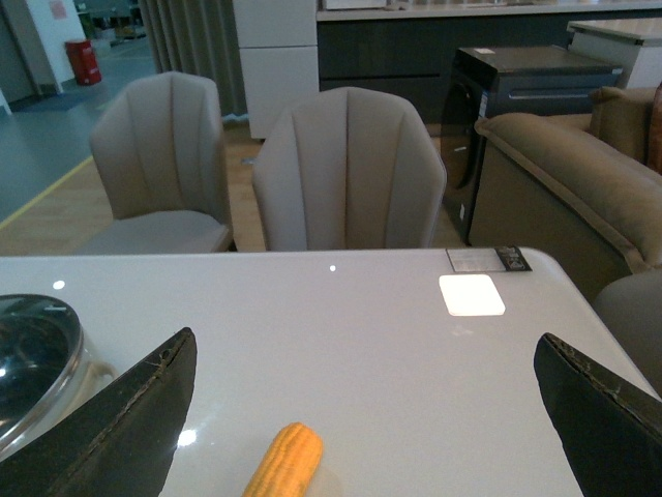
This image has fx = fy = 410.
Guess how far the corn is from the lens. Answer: It's roughly 37.1 cm from the lens.
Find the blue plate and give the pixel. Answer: I can't spot any blue plate.
